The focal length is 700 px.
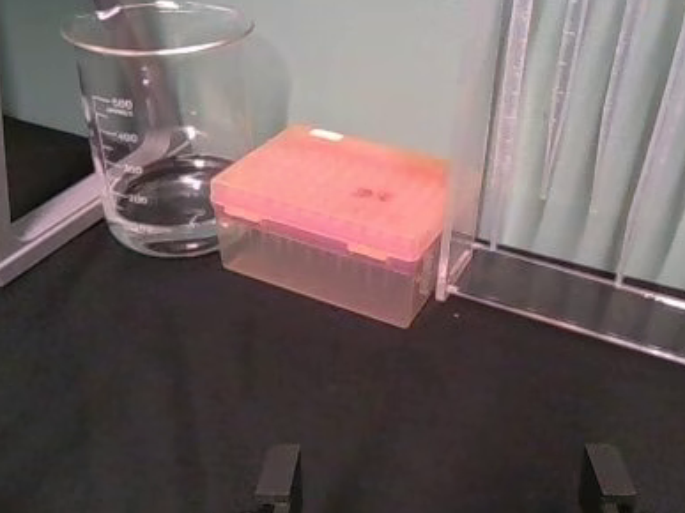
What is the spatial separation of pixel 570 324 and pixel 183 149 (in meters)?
0.215

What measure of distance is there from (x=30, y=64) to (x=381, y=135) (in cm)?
26.9

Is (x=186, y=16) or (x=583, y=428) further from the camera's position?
(x=186, y=16)

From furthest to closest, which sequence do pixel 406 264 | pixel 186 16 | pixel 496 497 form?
pixel 186 16
pixel 406 264
pixel 496 497

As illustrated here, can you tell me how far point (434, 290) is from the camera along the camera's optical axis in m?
0.363

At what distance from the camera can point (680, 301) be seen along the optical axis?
360 millimetres

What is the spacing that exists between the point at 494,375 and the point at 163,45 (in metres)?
0.257

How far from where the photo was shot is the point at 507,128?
35.9cm

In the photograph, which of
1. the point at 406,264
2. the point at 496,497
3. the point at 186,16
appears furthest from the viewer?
the point at 186,16

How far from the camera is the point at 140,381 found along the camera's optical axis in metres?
0.315

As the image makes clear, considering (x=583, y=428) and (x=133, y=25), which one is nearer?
(x=583, y=428)

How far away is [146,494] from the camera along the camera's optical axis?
26.5 centimetres

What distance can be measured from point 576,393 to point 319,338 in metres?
0.122

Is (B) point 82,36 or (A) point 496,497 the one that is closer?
(A) point 496,497

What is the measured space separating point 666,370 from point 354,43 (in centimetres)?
23.6

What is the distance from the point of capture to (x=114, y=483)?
0.884 feet

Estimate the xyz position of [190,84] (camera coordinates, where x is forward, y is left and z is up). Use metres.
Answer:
(0.339, 0.072, 0.083)

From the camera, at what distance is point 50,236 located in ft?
1.278

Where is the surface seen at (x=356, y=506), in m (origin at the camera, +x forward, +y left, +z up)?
(0.258, -0.006, -0.092)

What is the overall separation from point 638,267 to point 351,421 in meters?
0.190

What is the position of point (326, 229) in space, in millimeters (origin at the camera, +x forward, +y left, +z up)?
(336, 7, 13)

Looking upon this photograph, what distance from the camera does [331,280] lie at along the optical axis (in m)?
0.350

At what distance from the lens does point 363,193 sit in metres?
0.352
